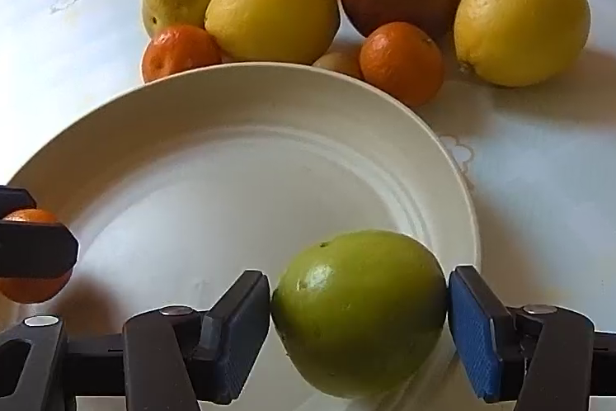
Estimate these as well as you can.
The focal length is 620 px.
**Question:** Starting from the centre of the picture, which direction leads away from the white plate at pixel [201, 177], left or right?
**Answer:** Right

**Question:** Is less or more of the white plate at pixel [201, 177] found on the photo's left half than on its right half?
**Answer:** More

